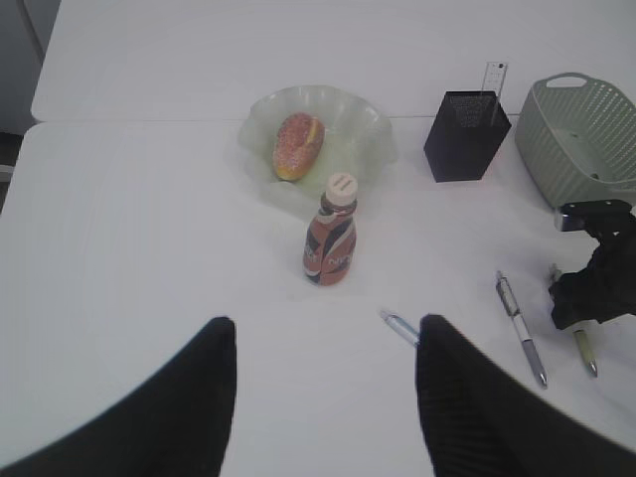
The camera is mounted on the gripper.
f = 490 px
**What is the distance between the camera and pixel (190, 52)? Tell me briefly.**
Measured from the camera, pixel (190, 52) is 833mm away.

**Give me the direct distance from pixel (261, 94) to pixel (388, 65). Tell me briefly.**
Measured in 3D, the distance from pixel (261, 94) to pixel (388, 65) is 237mm.

**Which sits further from the lens, pixel (122, 70) or pixel (166, 239)? Tell me briefly.**
Between pixel (166, 239) and pixel (122, 70), the object deeper in the scene is pixel (122, 70).

**How far is pixel (261, 94) from where the picture was taken? Tell me briefly.**
Pixel (261, 94) has a depth from the camera of 789mm.

**Need depth of pixel (151, 211) from the camera. Tell me briefly.**
From the viewpoint of this photo, pixel (151, 211) is 640mm away.

**Given pixel (388, 65) and pixel (51, 18), return the one farther from the camera. Tell me briefly.**
Of pixel (388, 65) and pixel (51, 18), the more remote from the camera is pixel (51, 18).

